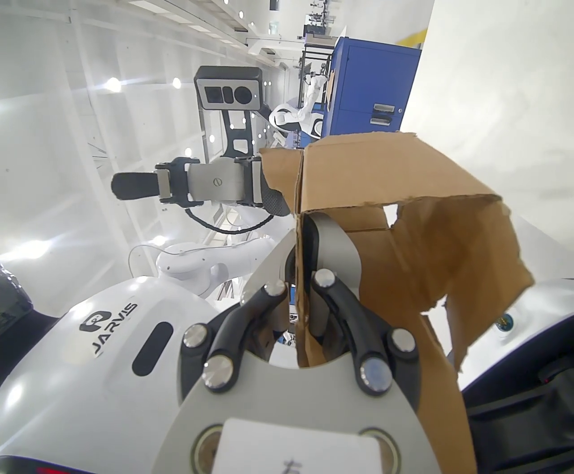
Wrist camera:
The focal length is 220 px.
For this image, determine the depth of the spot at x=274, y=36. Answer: 5694 mm
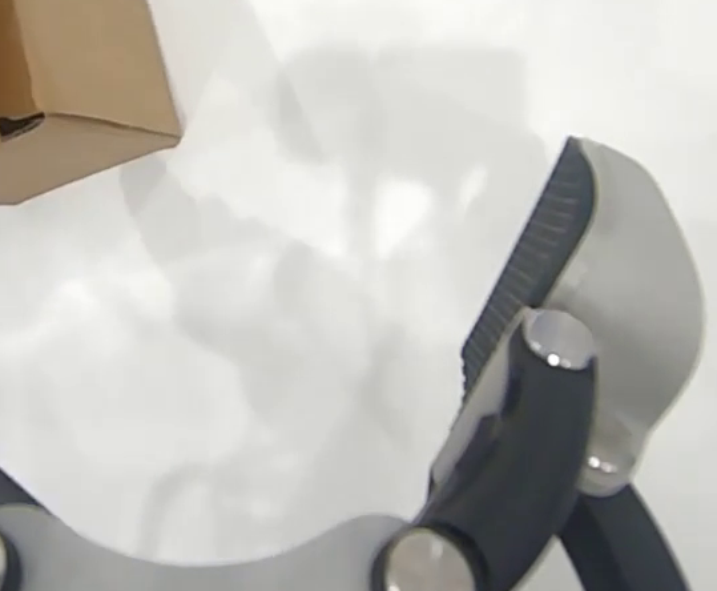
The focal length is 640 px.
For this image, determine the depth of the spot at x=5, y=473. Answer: 238 mm
